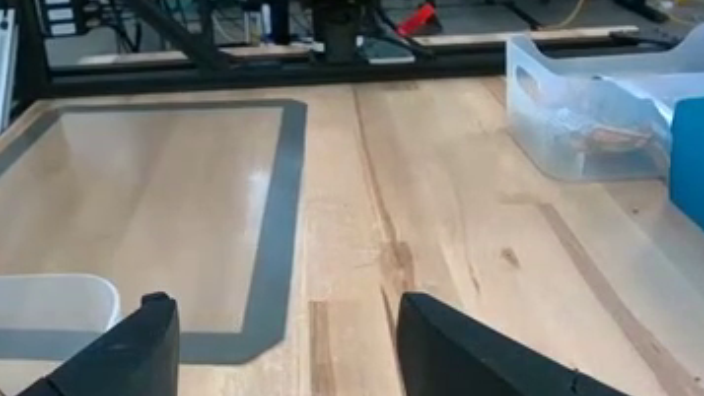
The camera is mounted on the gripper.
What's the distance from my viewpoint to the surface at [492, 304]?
383 millimetres.
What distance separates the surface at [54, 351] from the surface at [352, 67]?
510 millimetres.
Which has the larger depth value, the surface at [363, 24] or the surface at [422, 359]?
The surface at [363, 24].
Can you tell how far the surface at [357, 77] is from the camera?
755 millimetres.
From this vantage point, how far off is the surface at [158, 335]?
83 millimetres.
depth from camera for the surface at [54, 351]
324 millimetres.
